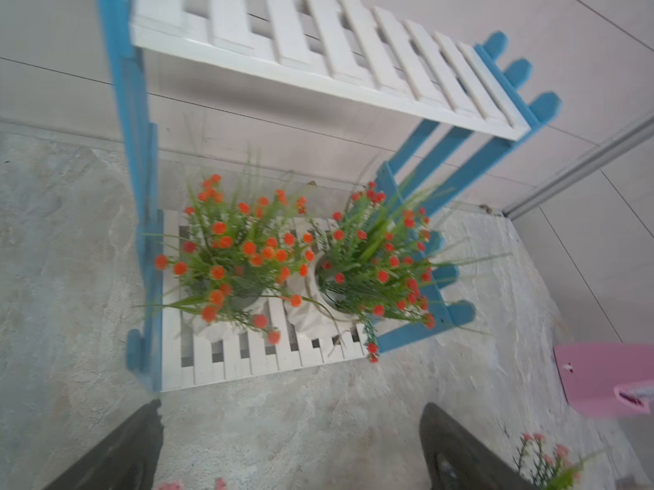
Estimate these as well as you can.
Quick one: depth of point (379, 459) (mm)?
Estimated at 331 mm.
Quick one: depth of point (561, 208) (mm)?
Estimated at 735 mm.
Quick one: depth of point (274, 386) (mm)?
Estimated at 313 mm.
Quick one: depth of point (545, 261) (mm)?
Estimated at 717 mm.
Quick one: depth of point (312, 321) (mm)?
Estimated at 320 mm.
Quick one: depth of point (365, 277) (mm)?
Estimated at 253 mm.
